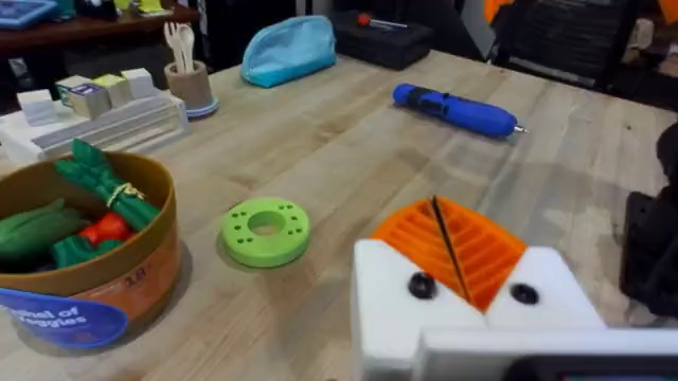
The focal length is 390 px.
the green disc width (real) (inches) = 3.3
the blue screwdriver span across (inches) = 1.6
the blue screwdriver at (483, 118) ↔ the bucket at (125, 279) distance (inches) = 20.7
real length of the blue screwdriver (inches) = 8.7
